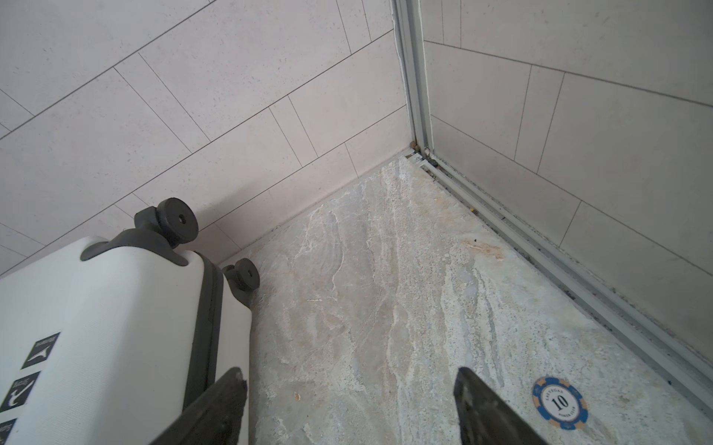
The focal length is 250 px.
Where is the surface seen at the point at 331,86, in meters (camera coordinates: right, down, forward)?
(-0.021, -0.245, 0.425)

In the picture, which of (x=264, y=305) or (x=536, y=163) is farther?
(x=264, y=305)

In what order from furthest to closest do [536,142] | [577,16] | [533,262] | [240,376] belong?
[533,262] > [536,142] > [577,16] > [240,376]

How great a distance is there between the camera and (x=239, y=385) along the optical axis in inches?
3.50

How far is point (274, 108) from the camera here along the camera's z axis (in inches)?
16.36

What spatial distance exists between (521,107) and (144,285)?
0.464 metres

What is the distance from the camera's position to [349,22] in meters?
0.378

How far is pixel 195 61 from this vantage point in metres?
0.345

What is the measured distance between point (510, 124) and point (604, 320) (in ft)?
0.783

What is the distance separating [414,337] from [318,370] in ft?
0.444

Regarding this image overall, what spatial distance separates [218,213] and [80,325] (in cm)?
30.8

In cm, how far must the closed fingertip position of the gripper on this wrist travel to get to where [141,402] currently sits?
21.5

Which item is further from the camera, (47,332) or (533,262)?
(533,262)

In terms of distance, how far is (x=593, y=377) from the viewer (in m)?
0.240

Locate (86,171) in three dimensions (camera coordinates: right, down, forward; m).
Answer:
(-0.394, -0.100, 0.384)

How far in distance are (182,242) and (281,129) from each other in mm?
240

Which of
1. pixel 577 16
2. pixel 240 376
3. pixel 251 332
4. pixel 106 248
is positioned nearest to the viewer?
pixel 240 376

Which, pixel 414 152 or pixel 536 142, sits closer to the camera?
pixel 536 142

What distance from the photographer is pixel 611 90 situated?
8.36 inches

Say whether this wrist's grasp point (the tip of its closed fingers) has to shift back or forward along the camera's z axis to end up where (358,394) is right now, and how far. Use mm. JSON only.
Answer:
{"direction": "forward", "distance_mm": 211}

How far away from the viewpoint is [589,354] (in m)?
0.250

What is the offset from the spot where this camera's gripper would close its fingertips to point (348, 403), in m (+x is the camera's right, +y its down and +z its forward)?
(0.009, 0.136, 0.210)

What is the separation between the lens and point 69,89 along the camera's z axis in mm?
325

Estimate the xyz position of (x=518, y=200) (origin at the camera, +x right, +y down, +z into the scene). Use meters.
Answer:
(0.272, -0.057, 0.386)

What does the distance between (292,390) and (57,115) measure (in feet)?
1.542

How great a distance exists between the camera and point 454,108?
0.418m

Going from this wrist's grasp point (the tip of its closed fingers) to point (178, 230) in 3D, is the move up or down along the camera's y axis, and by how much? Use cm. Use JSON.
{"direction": "up", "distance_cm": 6.3}
